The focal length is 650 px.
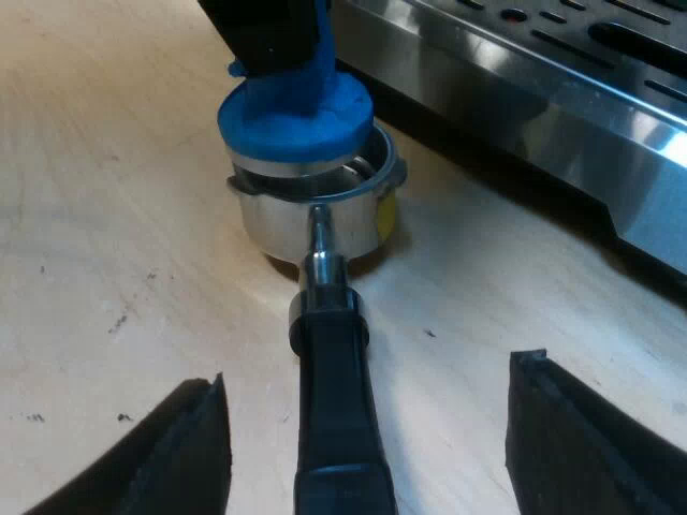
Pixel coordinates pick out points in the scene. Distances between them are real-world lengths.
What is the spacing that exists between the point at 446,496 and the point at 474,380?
0.042m

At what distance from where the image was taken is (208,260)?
253 millimetres

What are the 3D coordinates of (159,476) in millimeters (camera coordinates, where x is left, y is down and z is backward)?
(25, 26, -84)

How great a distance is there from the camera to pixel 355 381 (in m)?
0.190

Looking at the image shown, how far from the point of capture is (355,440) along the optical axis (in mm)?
176

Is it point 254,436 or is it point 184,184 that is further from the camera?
point 184,184

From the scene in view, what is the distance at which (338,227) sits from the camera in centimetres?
22.2

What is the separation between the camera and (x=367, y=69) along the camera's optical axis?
29.2cm

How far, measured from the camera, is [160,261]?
0.252m

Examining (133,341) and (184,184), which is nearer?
(133,341)

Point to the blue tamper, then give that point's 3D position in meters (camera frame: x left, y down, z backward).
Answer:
(294,117), at (0.018, -0.047, -0.203)

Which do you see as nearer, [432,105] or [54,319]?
[54,319]

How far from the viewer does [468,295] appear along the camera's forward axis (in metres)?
0.245

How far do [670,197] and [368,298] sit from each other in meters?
0.110

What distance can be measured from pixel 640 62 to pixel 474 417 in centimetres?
14.8

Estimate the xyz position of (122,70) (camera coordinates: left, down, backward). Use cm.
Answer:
(11.7, -10.1, -33.4)

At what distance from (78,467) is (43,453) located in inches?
0.48

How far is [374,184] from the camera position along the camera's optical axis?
222 mm
